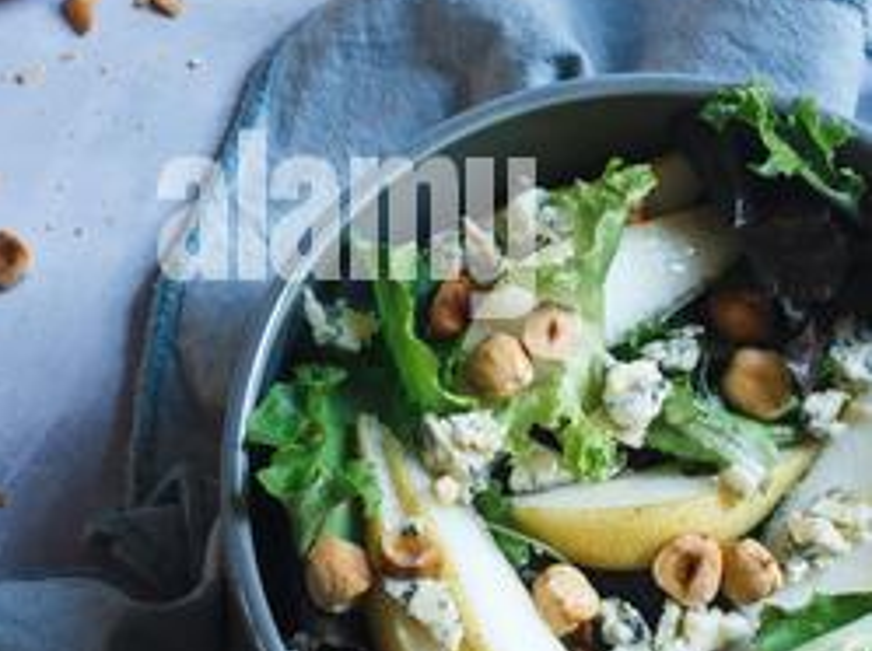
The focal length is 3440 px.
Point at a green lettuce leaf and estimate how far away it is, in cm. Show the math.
Location: (313, 453)
Edges: (299, 369), (327, 530)
Span in pixels = √((327 - 299)² + (530 - 369)²) = 163 px
Actual span ≈ 4.0 cm
Distance from the camera = focal length · actual span / span in pixels = 3440 · 4.0 / 163 = 84.4 cm
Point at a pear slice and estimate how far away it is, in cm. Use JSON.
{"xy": [481, 600], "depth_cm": 81.9}
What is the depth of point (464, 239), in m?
0.860
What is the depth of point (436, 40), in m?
0.944
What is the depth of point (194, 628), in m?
0.875
